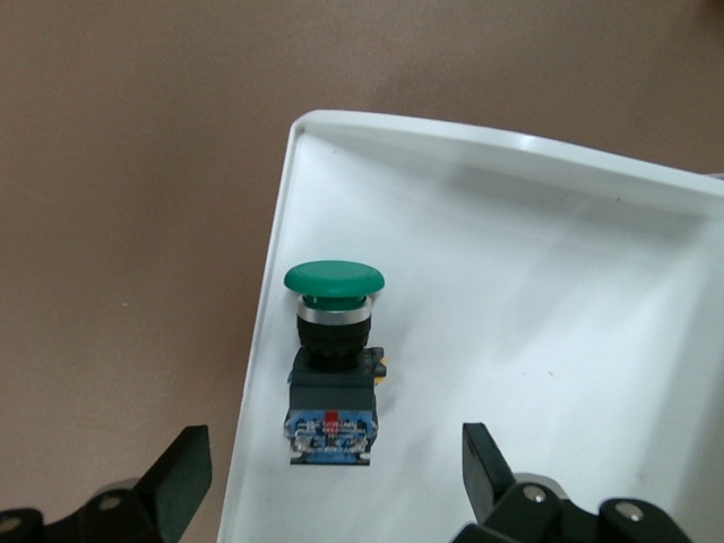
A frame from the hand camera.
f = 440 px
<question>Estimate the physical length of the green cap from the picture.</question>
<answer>About 37mm</answer>
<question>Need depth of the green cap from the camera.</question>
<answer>About 158mm</answer>
